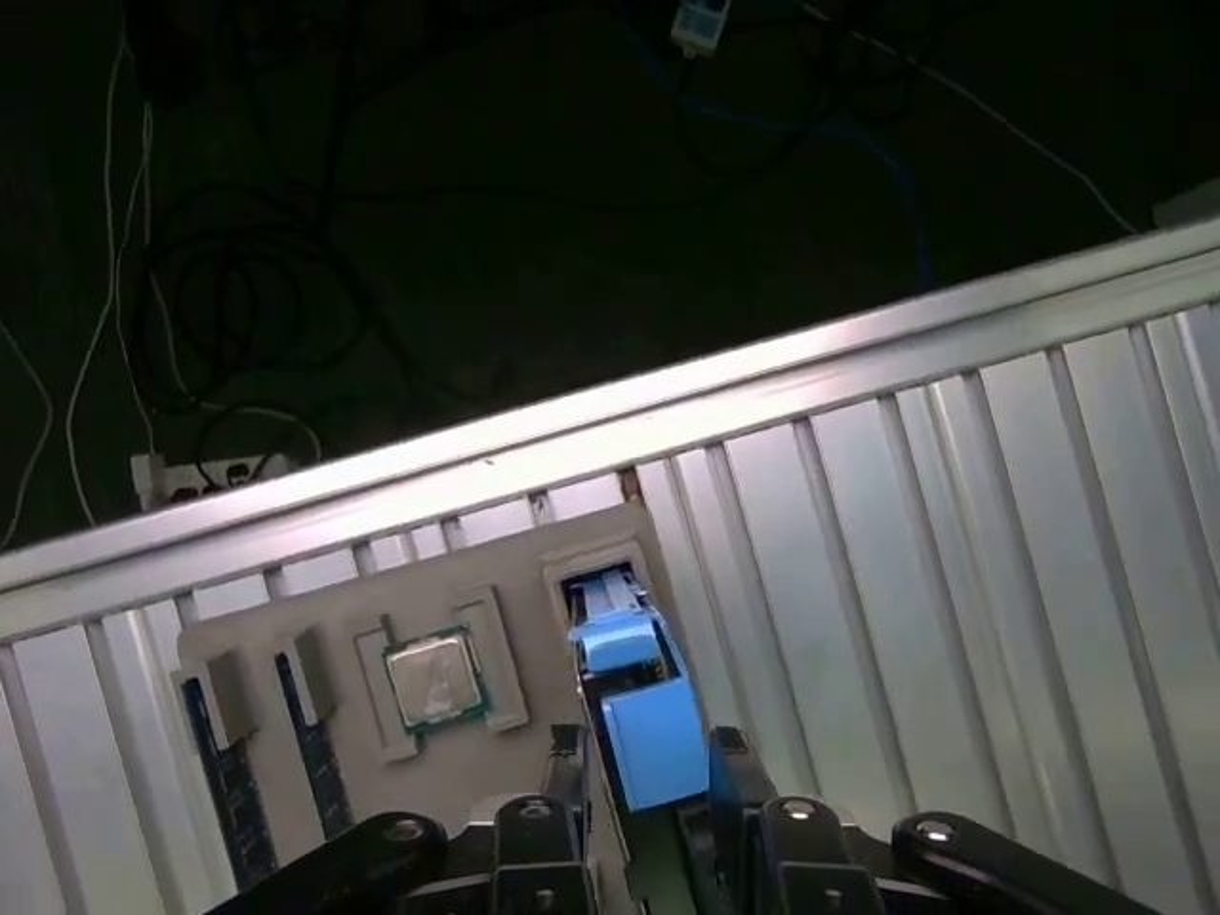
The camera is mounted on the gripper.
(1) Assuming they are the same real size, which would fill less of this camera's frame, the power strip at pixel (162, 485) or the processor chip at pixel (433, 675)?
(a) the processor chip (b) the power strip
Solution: (b) the power strip
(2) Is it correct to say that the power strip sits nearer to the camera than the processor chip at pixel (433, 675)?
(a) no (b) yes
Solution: (a) no
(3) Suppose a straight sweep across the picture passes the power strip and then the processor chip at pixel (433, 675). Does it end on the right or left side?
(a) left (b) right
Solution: (b) right
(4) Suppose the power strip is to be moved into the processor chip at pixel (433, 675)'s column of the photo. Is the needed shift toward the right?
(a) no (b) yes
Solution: (b) yes
